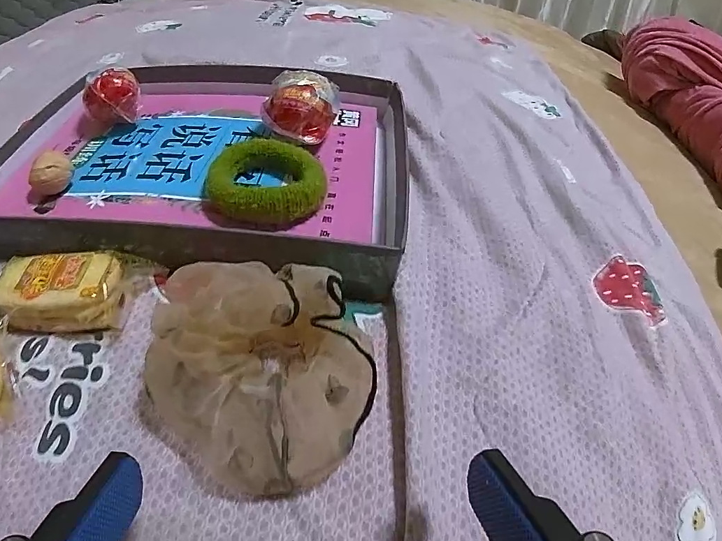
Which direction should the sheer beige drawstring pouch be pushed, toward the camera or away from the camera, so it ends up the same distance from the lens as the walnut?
away from the camera
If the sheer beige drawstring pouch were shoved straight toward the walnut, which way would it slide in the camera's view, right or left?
left
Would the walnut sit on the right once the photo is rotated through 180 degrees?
yes
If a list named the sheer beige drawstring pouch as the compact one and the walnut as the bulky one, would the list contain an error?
yes
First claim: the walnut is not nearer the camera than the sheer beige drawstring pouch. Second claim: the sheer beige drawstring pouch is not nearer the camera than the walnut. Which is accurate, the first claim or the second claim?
the first claim
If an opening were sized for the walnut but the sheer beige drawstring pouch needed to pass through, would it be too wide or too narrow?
too narrow
